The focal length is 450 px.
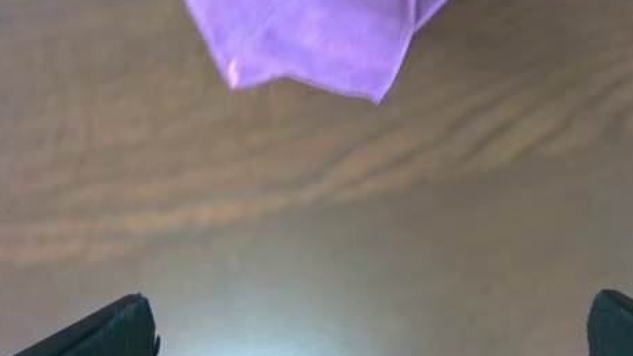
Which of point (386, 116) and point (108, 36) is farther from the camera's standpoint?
point (108, 36)

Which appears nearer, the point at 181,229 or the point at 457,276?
the point at 457,276

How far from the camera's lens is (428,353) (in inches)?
12.07

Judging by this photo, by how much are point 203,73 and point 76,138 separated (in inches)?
4.28

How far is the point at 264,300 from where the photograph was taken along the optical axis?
0.327 m

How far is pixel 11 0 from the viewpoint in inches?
14.99

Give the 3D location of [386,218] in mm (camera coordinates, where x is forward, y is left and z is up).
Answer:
(320, -52, -29)

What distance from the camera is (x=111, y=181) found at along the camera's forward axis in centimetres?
35.3

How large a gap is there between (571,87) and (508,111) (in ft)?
0.167

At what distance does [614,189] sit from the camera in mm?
299

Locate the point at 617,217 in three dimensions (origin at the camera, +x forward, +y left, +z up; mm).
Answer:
(297, -214, -28)

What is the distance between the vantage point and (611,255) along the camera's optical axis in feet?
0.967

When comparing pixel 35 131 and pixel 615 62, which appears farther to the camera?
pixel 35 131

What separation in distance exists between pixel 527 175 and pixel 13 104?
0.396 metres

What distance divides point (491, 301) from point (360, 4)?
228mm

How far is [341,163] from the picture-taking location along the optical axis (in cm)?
32.9

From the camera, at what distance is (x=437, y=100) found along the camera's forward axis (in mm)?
324

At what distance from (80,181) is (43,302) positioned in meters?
0.092

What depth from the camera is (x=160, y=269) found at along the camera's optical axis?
0.340 meters

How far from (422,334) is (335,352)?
6.2cm

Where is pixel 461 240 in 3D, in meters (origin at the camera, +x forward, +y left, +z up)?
(0.311, -0.104, -0.045)
